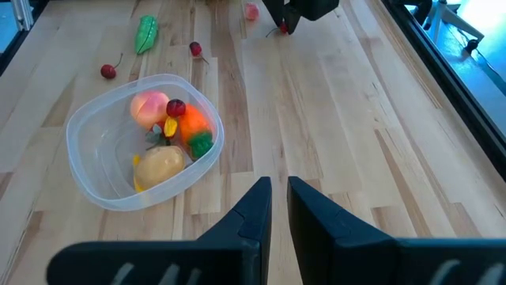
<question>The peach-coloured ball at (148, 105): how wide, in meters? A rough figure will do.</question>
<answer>about 0.04 m</answer>
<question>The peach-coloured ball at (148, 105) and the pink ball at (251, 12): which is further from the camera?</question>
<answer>the pink ball</answer>
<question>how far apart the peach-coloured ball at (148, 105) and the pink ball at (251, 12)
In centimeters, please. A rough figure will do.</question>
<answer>about 32 cm</answer>
